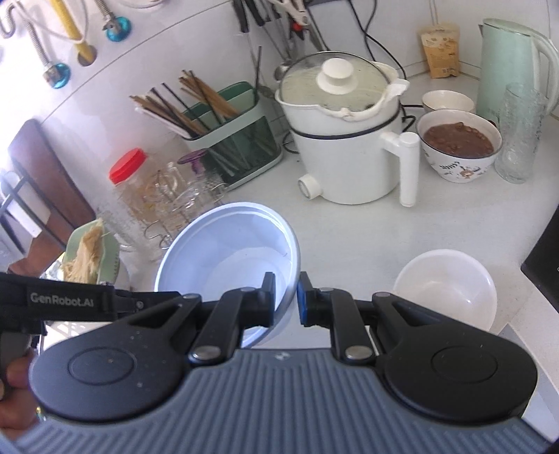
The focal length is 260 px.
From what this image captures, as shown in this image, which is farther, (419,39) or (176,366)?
(419,39)

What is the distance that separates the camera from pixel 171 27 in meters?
0.37

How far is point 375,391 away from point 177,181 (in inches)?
16.26

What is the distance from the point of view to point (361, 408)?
37mm

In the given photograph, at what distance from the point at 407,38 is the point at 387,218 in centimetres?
59.8

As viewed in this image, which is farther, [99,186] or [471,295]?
[99,186]

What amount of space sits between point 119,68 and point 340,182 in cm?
47.7

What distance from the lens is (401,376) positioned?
44mm

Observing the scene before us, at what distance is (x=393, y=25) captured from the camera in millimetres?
523

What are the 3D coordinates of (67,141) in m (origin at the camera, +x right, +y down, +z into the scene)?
(-0.471, -0.157, 0.399)

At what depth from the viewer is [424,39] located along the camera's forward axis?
0.55 metres

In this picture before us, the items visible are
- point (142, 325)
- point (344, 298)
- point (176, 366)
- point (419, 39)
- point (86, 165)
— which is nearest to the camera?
point (176, 366)

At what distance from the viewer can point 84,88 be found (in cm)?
36.1

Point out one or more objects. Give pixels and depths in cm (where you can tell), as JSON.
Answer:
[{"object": "textured glass", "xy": [518, 132]}, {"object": "chopstick holder", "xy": [227, 139], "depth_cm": 46.1}, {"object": "mint kettle", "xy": [506, 66]}]

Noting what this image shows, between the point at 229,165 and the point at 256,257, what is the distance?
0.34 metres

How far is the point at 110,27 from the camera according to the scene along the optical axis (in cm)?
29.7

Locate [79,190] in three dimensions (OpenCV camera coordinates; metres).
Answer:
(-0.443, -0.051, 0.429)

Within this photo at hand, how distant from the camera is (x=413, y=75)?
64.4 cm
